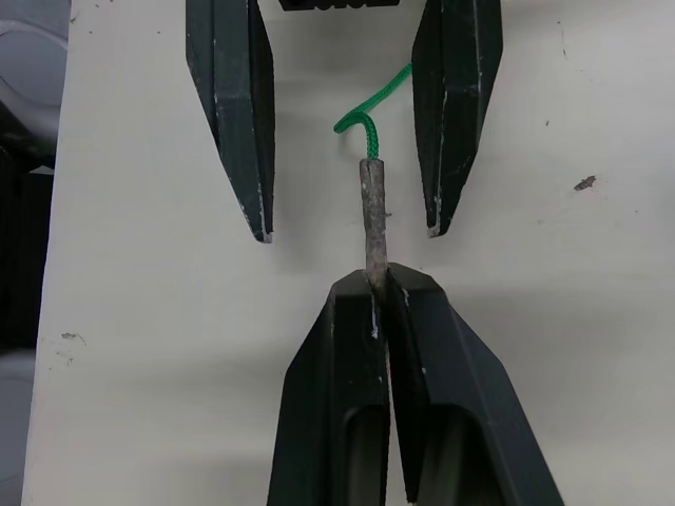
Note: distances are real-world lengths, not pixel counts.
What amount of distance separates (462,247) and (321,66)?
2.91 inches

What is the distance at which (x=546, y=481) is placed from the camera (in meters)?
0.05

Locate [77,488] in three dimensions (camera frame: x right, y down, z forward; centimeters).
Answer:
(-6.8, 6.2, 10.7)

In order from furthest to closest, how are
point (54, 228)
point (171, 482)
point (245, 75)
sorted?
point (54, 228)
point (171, 482)
point (245, 75)

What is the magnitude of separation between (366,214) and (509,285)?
0.05m

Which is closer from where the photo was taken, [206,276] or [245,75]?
[245,75]

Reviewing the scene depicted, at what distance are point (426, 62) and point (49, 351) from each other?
0.424ft

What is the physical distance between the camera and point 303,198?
125 millimetres

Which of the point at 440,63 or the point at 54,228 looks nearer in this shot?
the point at 440,63

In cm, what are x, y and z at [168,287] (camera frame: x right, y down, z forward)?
(-4.9, 1.1, 12.1)

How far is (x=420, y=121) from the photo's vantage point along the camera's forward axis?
0.337ft

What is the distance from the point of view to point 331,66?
0.14m

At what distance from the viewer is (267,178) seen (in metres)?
0.09

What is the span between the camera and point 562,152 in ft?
0.41

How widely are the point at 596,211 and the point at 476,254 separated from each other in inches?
1.55

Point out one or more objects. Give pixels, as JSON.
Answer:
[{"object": "lace", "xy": [372, 141]}]

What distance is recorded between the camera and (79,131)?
0.444 feet

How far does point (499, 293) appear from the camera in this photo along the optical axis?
0.11 m
